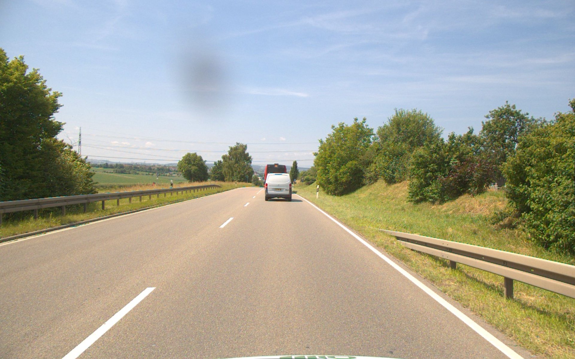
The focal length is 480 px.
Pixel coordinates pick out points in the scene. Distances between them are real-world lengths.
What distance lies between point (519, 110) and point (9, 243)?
1905 inches

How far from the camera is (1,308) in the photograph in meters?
5.59

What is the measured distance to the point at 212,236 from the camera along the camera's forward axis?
41.3 feet

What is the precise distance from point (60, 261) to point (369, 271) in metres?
5.45

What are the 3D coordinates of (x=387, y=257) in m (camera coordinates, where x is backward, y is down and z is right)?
(-9.51, 1.52, 1.88)

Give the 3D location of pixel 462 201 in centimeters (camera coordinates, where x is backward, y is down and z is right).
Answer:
(-2007, 99, 707)

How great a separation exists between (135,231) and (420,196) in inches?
612

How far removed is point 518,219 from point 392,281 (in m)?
8.57

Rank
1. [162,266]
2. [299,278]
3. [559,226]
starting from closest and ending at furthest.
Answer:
[299,278]
[162,266]
[559,226]

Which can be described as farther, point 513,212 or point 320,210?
point 320,210

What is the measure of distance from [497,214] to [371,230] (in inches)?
198

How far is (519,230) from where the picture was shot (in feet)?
45.9

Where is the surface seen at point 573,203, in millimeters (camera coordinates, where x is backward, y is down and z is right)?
(-9442, 498, 5492)

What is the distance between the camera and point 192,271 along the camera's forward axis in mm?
7814

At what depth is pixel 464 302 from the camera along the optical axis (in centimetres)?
597

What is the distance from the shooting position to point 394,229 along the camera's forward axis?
13992mm

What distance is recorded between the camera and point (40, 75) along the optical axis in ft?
62.0

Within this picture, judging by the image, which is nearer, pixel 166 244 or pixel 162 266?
pixel 162 266

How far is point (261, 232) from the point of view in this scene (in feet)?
44.5

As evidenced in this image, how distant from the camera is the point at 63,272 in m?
7.68

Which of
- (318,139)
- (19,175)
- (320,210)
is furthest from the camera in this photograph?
(318,139)

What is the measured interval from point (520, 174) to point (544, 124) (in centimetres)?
149

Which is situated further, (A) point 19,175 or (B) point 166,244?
(A) point 19,175
